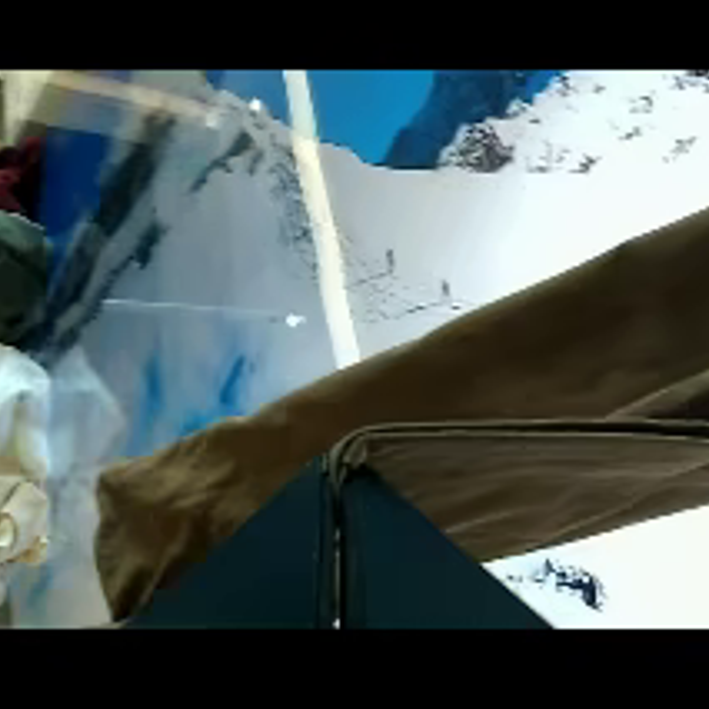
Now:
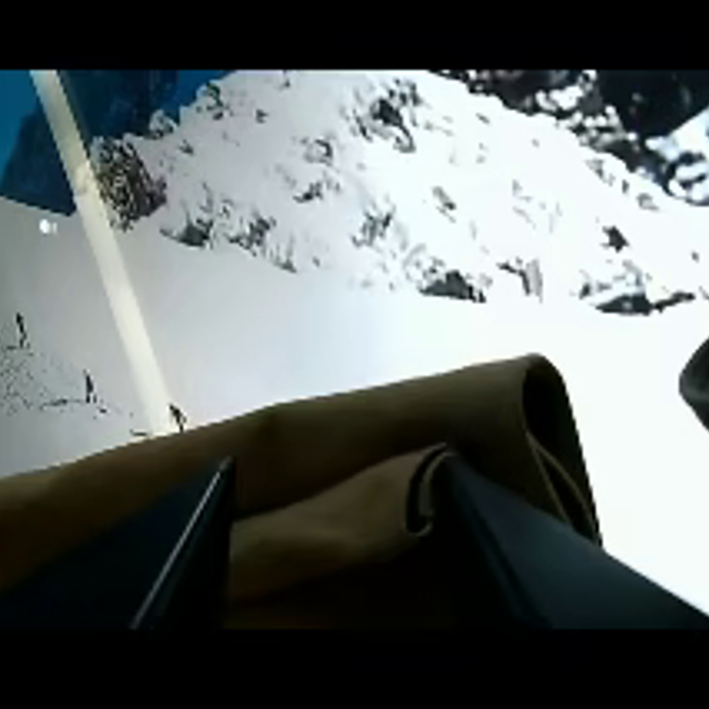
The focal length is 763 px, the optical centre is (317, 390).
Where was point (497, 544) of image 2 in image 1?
on the gripper
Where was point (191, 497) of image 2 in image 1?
on the gripper
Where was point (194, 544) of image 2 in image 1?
on the gripper
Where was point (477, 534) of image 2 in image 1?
on the gripper
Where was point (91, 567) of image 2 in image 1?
on the gripper
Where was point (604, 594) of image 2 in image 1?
on the gripper
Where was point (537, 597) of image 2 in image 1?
on the gripper
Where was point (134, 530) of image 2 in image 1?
on the gripper
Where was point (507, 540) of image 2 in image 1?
on the gripper
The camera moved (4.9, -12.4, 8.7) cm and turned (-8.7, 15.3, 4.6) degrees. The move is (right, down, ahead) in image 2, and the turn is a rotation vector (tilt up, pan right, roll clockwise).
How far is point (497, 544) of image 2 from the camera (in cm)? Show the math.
Match in image 1: it moves with the camera, so can't triangulate
Depth: about 12.6 cm
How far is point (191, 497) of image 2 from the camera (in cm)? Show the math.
Match in image 1: it moves with the camera, so can't triangulate
Depth: about 14.2 cm
